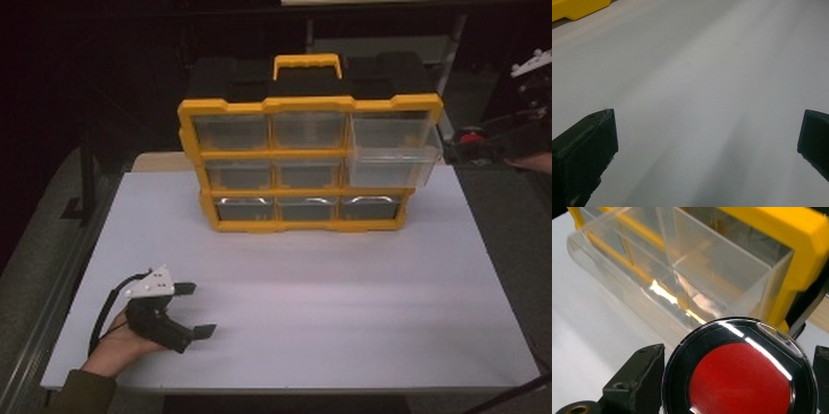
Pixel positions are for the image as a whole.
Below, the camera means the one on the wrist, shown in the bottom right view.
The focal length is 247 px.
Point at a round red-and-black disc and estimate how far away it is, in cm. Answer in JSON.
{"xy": [740, 394], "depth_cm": 8.0}
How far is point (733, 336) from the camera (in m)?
0.086
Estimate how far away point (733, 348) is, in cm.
8.4
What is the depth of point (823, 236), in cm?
14.6
